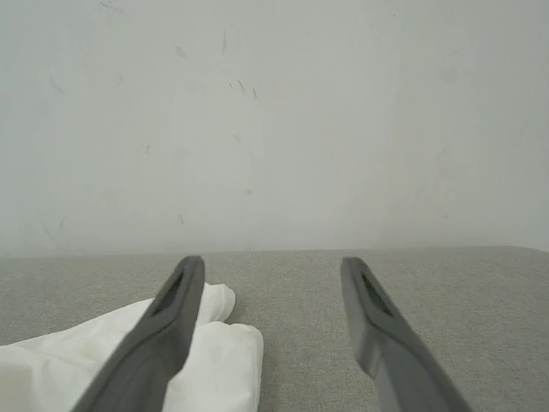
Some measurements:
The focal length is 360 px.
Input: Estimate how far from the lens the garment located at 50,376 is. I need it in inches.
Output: The garment located at 50,376 sits about 9.7in away.
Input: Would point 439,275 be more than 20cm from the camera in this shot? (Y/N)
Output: Y.
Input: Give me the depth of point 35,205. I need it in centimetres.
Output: That's 64.5cm.
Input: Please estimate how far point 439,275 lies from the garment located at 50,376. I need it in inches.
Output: Around 15.8in, point to point.
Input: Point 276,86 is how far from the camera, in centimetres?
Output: Estimated at 51.2cm.
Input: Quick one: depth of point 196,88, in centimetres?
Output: About 52.3cm from the camera.
